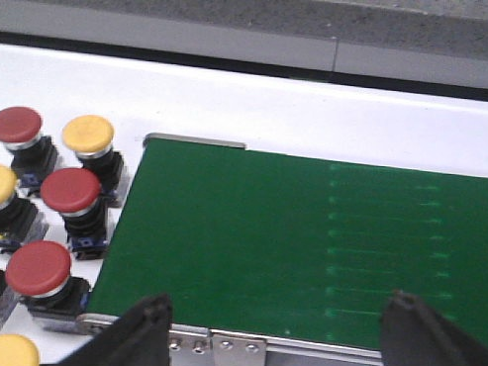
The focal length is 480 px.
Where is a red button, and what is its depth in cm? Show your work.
Location: (38, 267)
Opposite edges: (7, 268), (69, 268)
Size in pixels = 69 - 7 = 62 px
Actual size ≈ 3.6 cm
Depth = focal length × actual size / size in pixels = 480 × 3.6 / 62 = 27.9 cm
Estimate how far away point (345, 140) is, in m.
0.478
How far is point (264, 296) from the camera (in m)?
0.302
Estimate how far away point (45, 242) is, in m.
0.306
